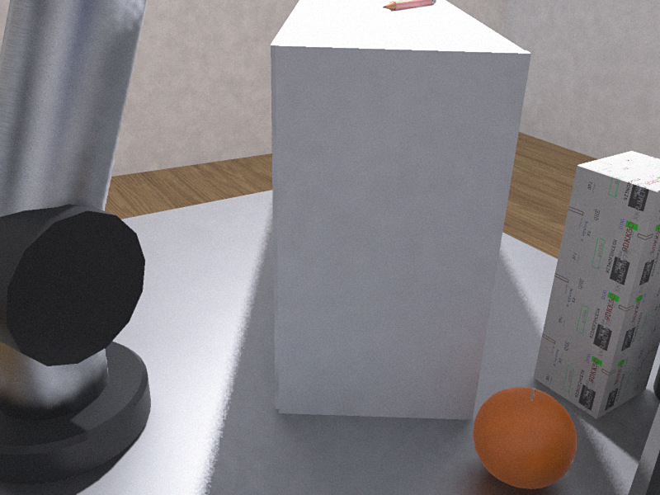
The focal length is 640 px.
When point (247, 369) and the box @ (605, 286) are compared by distance to the camera, the closer is the box @ (605, 286).
The depth of the pen @ (407, 4) is 61.4 cm.
The distance between the camera and point (39, 340) comes out to 40.0 cm.
In this image, the depth of point (301, 223) is roughly 44.7 cm.
